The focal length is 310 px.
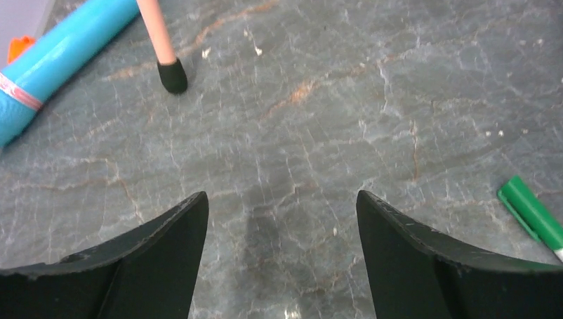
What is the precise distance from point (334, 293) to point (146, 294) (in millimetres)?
120

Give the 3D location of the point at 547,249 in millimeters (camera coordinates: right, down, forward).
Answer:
(144, 49, 160)

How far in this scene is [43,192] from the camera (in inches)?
9.69

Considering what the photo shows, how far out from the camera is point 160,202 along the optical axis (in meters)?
0.220

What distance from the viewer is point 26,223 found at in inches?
9.37

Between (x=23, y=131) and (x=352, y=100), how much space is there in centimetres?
28.9

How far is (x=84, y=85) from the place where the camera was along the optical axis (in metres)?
0.281

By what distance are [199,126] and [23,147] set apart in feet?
0.541

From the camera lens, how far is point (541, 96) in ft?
0.627

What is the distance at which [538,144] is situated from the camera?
0.181 meters

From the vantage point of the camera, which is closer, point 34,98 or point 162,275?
point 162,275

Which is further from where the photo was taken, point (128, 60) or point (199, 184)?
point (128, 60)

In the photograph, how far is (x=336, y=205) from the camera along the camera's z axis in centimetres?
19.3

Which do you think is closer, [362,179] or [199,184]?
[362,179]

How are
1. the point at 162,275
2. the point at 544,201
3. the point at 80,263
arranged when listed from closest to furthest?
the point at 80,263
the point at 162,275
the point at 544,201

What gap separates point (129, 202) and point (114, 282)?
172 mm

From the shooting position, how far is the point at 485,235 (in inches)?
6.67

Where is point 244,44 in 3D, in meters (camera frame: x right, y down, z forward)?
(-0.031, -0.097, 0.259)

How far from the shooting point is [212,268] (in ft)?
0.641

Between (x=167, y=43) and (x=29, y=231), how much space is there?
0.178 meters

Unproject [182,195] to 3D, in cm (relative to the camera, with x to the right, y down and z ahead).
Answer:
(-7.1, 2.6, 21.9)

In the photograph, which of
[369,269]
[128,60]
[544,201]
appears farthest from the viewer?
[128,60]

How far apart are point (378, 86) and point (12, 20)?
0.409 metres
